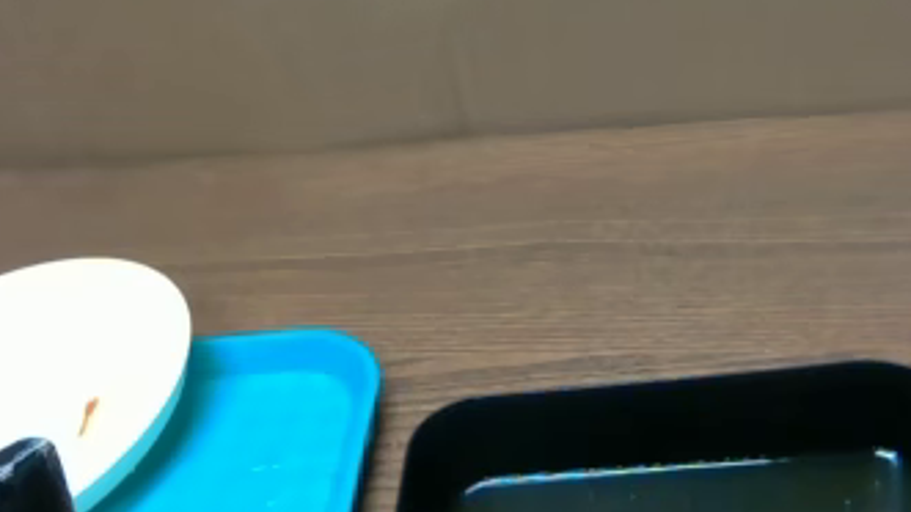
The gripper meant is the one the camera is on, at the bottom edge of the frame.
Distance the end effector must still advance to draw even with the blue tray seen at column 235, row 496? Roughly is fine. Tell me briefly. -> Roughly 20 cm ahead of the tips.
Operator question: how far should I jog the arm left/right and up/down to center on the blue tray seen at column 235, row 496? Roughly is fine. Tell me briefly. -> 10 cm left and 20 cm down.
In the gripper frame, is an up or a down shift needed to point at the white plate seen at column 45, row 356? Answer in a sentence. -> Move the gripper down.
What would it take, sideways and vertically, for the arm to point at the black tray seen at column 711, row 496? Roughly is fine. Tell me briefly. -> About 8 cm right and 17 cm down.
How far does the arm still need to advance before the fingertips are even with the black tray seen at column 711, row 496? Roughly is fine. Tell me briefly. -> The black tray seen at column 711, row 496: 17 cm.
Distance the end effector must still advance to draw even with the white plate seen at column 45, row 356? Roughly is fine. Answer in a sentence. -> That'd be 29 cm.
